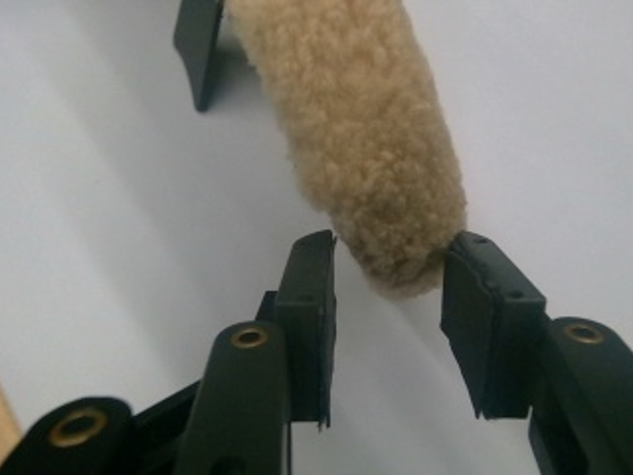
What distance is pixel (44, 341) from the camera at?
16.6 cm.
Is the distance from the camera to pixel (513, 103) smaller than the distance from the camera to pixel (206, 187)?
No.
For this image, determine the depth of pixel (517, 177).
20.7 cm.
